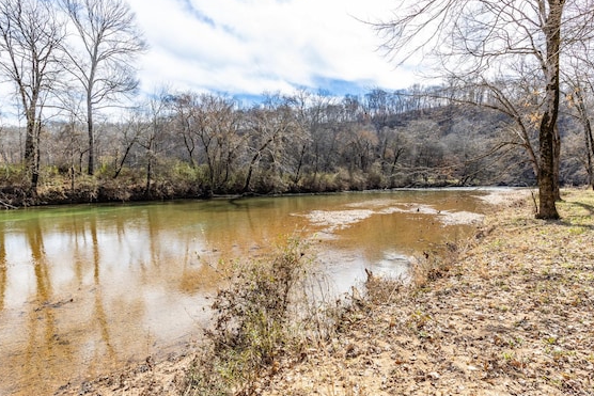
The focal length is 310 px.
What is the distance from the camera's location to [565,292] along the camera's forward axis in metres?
4.31

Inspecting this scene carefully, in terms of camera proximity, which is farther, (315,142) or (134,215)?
(315,142)

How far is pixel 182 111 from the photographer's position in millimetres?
27655

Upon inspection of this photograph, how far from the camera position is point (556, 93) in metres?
8.58

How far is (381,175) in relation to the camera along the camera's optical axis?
136 ft

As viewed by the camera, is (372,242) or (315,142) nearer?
(372,242)

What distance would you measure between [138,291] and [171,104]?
80.6ft

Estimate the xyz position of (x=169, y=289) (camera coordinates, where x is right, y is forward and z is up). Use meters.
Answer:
(-2.85, 6.81, -2.05)

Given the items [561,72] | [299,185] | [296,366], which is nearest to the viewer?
[296,366]

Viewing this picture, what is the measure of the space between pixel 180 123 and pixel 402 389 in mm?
29715

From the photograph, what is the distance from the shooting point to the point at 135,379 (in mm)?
3796

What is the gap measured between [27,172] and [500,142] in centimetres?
2696

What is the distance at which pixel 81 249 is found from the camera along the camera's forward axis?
33.8 ft

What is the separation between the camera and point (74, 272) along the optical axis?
26.1 feet

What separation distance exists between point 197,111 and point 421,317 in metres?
27.4

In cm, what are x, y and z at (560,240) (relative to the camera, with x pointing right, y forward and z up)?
(588, 692, -95)

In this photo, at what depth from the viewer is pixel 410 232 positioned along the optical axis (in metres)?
12.5

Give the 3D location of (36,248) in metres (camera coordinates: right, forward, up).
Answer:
(-8.80, 10.28, -1.69)

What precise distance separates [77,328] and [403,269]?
698 centimetres

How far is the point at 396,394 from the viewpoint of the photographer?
2731 mm

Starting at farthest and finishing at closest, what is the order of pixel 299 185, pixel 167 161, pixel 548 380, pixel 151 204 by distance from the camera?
pixel 299 185 > pixel 167 161 > pixel 151 204 > pixel 548 380

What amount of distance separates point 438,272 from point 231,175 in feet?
85.5

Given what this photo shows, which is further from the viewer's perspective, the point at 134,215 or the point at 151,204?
the point at 151,204
